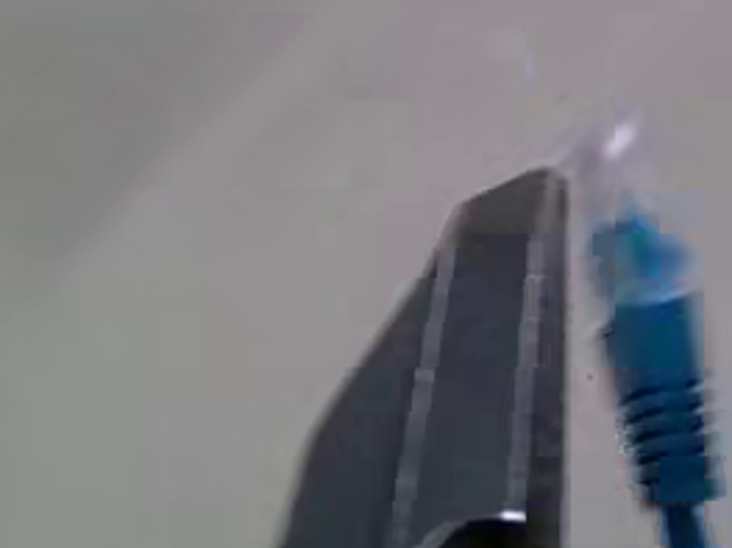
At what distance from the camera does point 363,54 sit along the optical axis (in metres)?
0.184

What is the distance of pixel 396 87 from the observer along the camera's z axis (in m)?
0.180

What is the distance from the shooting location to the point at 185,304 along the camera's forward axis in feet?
0.570

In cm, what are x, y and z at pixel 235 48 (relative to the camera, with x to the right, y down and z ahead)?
(-2.2, -3.9, 19.1)

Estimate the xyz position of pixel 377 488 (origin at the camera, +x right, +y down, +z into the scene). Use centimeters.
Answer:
(0.1, 1.2, 6.4)

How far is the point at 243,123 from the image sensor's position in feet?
0.605

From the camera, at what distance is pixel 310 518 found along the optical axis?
0.065 metres

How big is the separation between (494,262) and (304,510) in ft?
0.072

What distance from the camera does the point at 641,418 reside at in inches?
3.44

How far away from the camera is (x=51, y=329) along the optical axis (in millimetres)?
175

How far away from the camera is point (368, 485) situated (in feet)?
0.211

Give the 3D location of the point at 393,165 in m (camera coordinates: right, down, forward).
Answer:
(0.005, -0.017, 0.175)

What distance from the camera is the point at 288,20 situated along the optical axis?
19.0 centimetres
